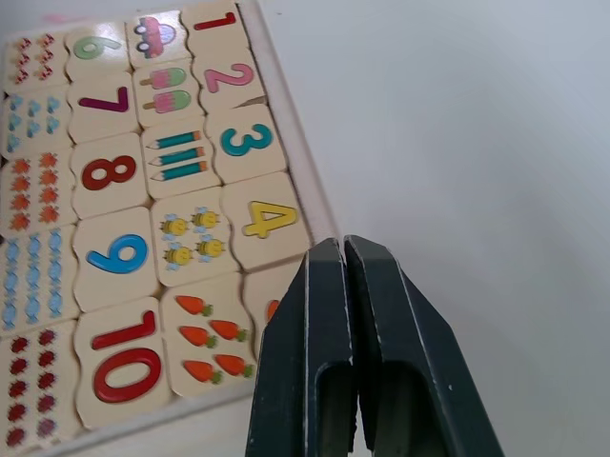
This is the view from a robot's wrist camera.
| the spot at pixel column 107, row 167 camera range | 14.8 centimeters |
| distance camera to the spot at pixel column 204, row 130 | 15.5 centimeters |
| estimated depth of the spot at pixel column 69, row 438 | 11.0 centimeters |
| viewer distance to the spot at pixel column 29, row 223 | 13.9 centimeters |
